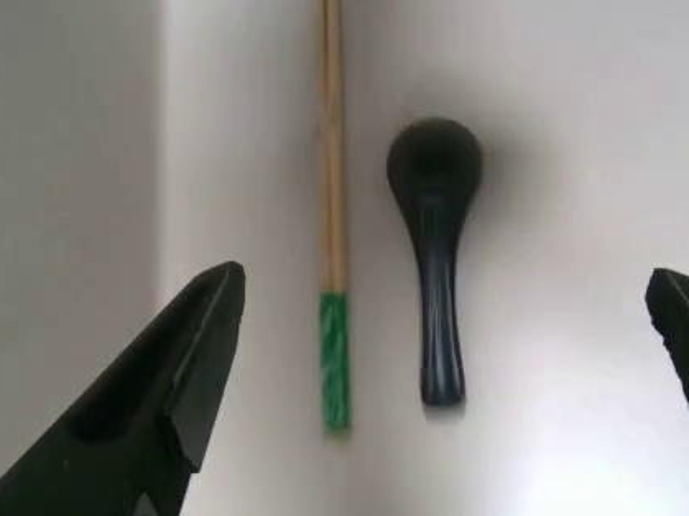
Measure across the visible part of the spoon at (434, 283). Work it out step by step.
Actual size ≈ 14.3 cm
Edges: (434, 119), (434, 408)
Size in pixels = 408 - 119 = 289 px
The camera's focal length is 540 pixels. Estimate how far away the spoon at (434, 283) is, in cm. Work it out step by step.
Distance = focal length * actual size / size in pixels = 540 * 14.3 / 289 = 26.7 cm
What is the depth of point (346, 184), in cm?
27.8
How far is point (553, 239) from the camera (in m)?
0.273
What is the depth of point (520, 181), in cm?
27.3
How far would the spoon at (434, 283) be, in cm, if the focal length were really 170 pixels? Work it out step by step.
Distance = focal length * actual size / size in pixels = 170 * 14.3 / 289 = 8.4 cm
